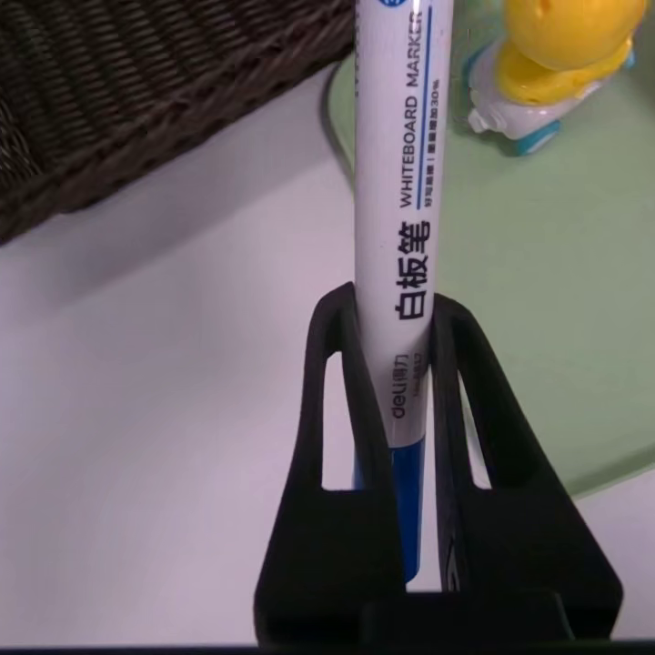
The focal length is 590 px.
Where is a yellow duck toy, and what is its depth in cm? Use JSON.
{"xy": [559, 28], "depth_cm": 21.5}
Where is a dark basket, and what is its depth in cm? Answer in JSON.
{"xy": [5, 105], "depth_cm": 36.5}
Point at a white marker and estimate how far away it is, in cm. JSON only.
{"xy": [401, 25], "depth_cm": 9.2}
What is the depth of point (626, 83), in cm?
30.8
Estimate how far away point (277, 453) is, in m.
0.34
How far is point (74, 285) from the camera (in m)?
0.37
